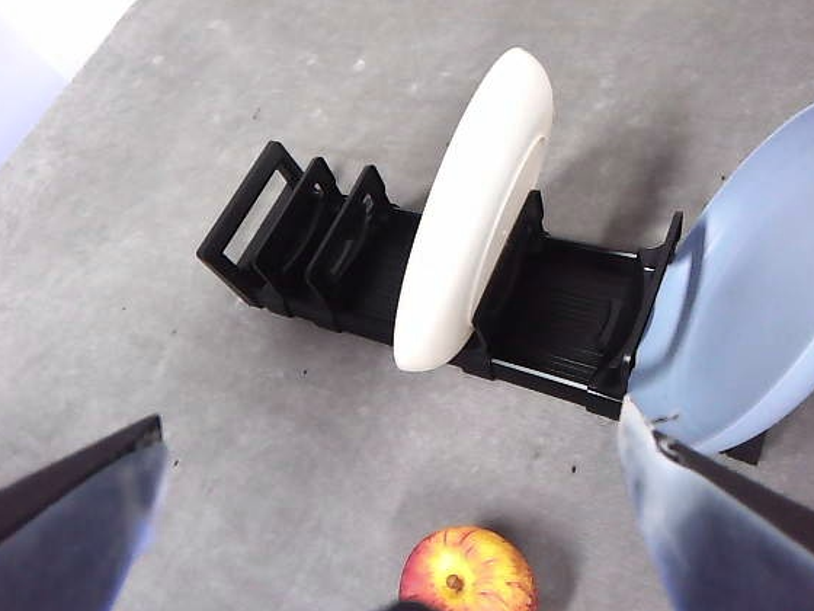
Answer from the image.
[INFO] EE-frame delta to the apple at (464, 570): right: 1.3 inches; down: 7.1 inches; forward: 6.1 inches
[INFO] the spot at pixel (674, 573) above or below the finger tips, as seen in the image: below
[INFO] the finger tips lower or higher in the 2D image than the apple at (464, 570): higher
